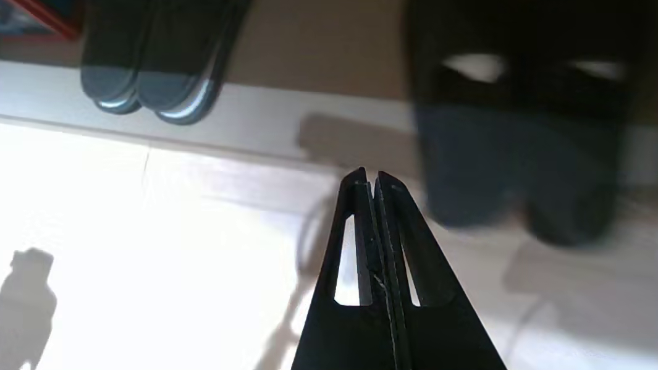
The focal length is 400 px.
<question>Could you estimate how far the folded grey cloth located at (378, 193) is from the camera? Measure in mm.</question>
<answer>I can't find the folded grey cloth in this picture.</answer>
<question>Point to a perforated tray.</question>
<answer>This photo doesn't show any perforated tray.</answer>
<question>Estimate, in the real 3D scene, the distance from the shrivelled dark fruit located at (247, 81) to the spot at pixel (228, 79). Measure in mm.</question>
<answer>This image doesn't seem to have a shrivelled dark fruit in it.</answer>
